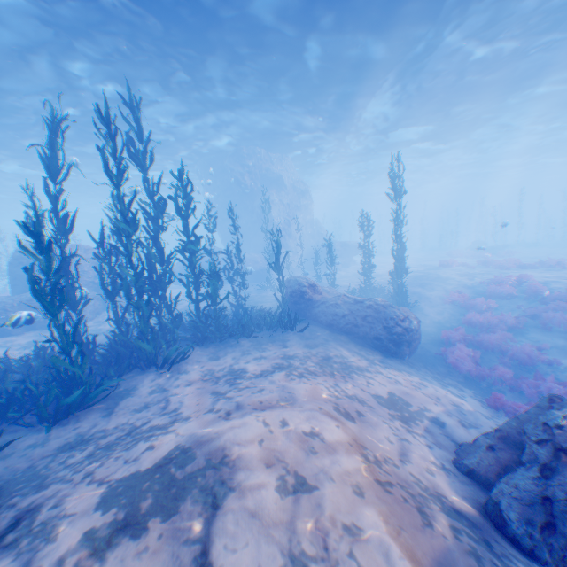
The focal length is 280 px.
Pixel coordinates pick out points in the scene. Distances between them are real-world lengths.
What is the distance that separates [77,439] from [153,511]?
3.78 metres

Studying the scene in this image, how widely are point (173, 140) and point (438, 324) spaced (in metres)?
24.4

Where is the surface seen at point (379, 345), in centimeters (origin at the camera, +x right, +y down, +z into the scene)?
(371, 238, 1094)

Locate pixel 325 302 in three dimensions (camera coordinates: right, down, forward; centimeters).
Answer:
(191, 86, 1286)

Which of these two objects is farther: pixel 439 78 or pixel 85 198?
pixel 85 198

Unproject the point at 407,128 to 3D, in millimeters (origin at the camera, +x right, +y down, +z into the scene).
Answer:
(11237, -14037, 25594)

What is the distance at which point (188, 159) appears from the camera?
29.6m

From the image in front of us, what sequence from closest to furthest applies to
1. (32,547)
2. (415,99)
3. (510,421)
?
(32,547), (510,421), (415,99)

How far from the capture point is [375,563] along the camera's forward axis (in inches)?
99.2

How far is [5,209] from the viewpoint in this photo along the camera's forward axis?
48500mm

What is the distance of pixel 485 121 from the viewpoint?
1009 inches

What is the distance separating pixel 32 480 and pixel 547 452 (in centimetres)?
760

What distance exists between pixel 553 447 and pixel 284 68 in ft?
60.1

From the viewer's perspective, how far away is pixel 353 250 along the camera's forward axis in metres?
31.5

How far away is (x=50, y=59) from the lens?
43.2 ft

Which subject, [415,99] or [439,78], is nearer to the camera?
[439,78]

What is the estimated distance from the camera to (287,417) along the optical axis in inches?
171

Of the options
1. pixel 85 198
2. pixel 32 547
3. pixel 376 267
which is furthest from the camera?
pixel 85 198

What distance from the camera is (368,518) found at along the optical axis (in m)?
2.94

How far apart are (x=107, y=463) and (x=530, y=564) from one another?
17.8 feet

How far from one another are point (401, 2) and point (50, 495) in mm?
17887

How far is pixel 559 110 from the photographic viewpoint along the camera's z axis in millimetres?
24344

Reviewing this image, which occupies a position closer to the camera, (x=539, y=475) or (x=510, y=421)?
(x=539, y=475)
